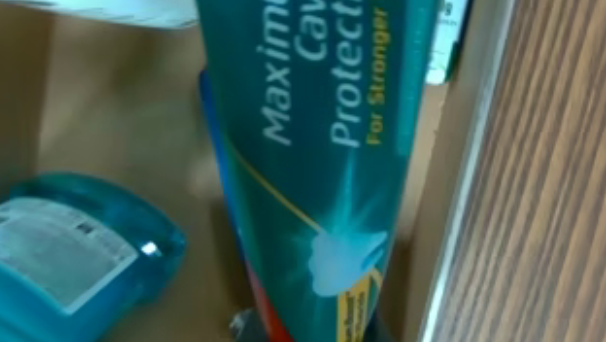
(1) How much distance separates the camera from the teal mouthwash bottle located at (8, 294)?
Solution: 0.196m
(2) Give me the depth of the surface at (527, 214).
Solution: 0.273m
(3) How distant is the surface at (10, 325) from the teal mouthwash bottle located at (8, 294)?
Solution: 0.011m
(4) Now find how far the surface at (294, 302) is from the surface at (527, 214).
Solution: 0.228m
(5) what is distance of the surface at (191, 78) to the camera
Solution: 0.280m
